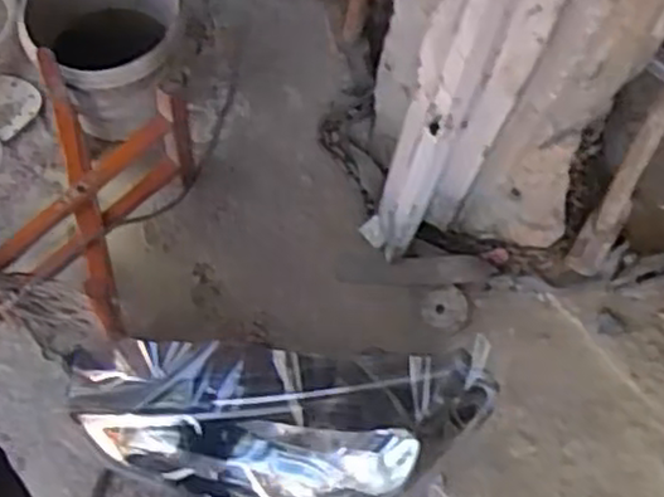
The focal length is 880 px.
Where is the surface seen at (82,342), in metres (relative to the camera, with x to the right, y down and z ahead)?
(-0.420, 0.159, 1.461)

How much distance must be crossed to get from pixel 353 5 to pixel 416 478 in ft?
2.794

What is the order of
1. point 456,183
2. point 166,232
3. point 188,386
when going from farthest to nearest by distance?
1. point 166,232
2. point 456,183
3. point 188,386

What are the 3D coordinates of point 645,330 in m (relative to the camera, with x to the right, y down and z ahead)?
(0.533, 0.139, 1.528)

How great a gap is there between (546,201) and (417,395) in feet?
1.428

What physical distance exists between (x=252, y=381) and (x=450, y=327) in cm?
42.5

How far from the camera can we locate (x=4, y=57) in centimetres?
163.6

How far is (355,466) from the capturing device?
4.483ft

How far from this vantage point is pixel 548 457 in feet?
4.764

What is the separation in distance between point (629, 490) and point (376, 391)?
49.8 cm

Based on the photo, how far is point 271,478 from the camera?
4.135 ft

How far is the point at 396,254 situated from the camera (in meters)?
1.561

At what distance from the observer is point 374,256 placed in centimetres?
158.0

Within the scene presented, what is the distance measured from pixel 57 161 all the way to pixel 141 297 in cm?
32.4

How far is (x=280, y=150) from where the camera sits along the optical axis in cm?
166.1

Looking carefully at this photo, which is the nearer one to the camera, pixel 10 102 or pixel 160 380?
pixel 160 380

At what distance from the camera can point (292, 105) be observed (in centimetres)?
169.5

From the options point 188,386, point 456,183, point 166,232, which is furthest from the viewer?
point 166,232

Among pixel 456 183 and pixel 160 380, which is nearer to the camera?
pixel 160 380

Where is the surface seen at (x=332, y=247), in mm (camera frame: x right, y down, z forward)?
(0, -2, 1599)

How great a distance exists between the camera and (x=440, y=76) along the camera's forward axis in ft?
3.669

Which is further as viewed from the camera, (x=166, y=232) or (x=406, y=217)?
(x=166, y=232)

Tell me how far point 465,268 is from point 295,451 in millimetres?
472
